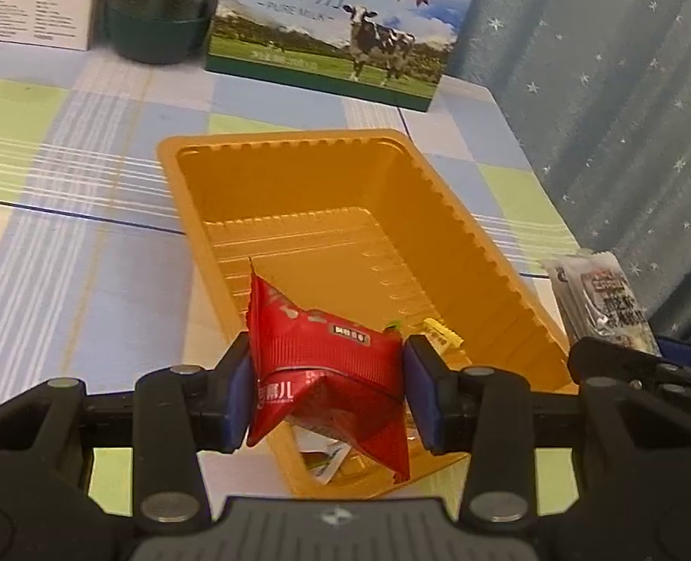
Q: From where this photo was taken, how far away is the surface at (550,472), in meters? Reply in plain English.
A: The z-distance from the camera to the surface at (550,472) is 0.36 meters.
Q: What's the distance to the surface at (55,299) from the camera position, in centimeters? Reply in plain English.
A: The range from the camera to the surface at (55,299) is 34 centimeters.
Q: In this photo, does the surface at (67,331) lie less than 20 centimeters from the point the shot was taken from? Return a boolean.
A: False
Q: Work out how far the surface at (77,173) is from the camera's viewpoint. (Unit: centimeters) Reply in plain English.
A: The surface at (77,173) is at a depth of 42 centimeters.
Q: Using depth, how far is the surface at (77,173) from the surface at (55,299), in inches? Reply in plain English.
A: The actual distance between the surface at (77,173) and the surface at (55,299) is close to 5 inches.
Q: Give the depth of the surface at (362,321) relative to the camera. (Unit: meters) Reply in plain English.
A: The surface at (362,321) sits 0.40 meters from the camera.
